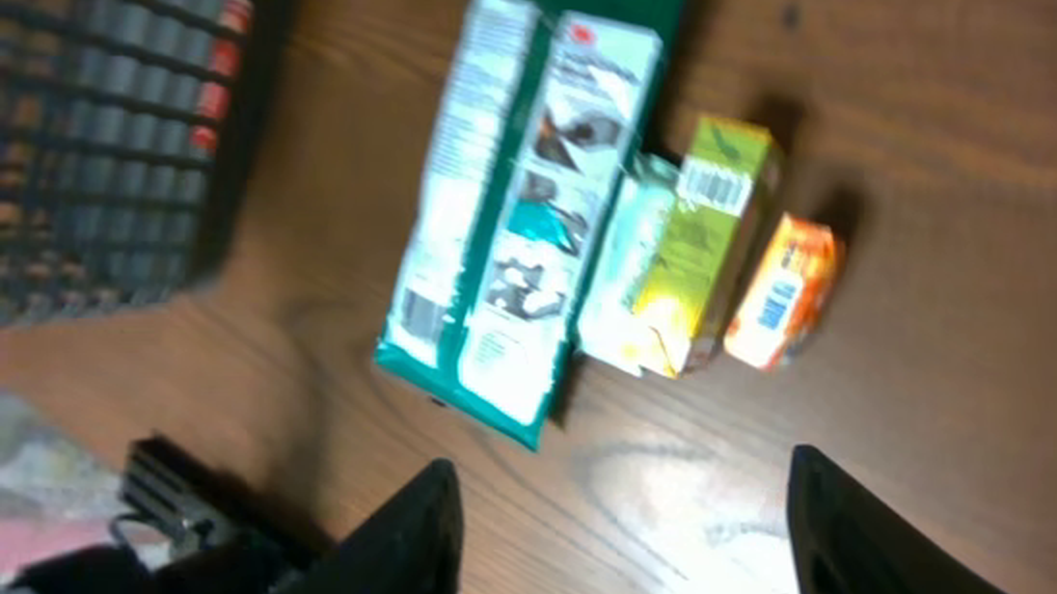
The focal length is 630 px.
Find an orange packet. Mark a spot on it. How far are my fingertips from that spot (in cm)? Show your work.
Where the fingertips would meet: at (610, 506), depth ≈ 9.5 cm
Orange packet: at (774, 324), depth ≈ 29.9 cm
Forward = object depth − fingertip depth = 29.9 − 9.5 = 20.4 cm
Right of the fingertips ≈ 7.8 cm
Down from the fingertips ≈ -1.2 cm
Straight-line distance = √(forward² + right² + down²) = √(20.4² + 7.8² + (-1.2)²) = 21.9 cm
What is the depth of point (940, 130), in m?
0.318
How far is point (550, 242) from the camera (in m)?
0.369
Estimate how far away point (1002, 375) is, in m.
0.303
